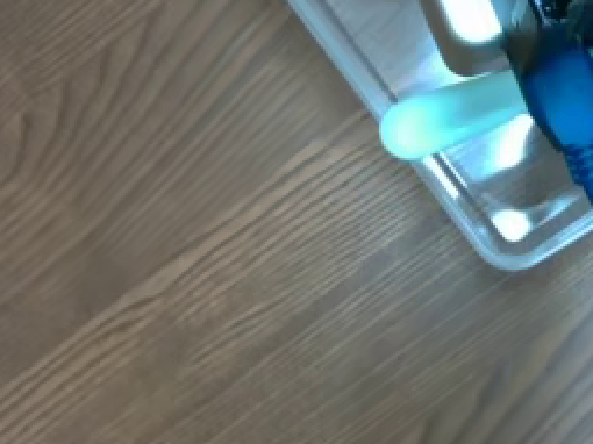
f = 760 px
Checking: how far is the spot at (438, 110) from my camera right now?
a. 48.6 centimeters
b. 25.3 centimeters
b

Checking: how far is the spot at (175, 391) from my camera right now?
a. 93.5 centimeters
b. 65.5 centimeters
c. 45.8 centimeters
c

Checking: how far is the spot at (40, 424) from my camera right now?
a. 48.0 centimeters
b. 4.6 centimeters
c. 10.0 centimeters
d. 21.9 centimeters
a

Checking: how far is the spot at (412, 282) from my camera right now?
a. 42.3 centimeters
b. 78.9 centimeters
a

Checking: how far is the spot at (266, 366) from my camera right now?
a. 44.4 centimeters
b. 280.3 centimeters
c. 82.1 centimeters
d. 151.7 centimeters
a

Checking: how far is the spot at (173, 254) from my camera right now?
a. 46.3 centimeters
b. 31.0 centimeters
a

